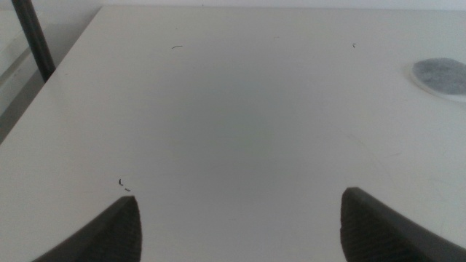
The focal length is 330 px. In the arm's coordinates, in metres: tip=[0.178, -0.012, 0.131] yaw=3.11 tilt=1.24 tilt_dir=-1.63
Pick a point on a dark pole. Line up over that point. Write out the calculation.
Dark pole: pixel (33, 40)
Going straight down, the gripper lands: below the picture
Offset right in the picture ≈ -0.226 m
Offset up in the picture ≈ 0.291 m
Picture right, in the arm's axes = (cos(yaw), sin(yaw)) = (cos(3.11), sin(3.11)) = (-1.000, 0.032)
Picture up, in the arm's axes = (-sin(yaw), cos(yaw)) = (-0.032, -1.000)
Move = offset right · picture right + offset up · picture up = -0.226 · (-1.000, 0.032) + 0.291 · (-0.032, -1.000) = (0.217, -0.298) m
Goal = tip + move = (0.178, -0.012) + (0.217, -0.298) = (0.395, -0.310) m
Distance to move = √(0.217² + (-0.298)²) = 0.369 m
Lined up to begin with (within 0.02 m)? 0.369 ≥ 0.02, so no
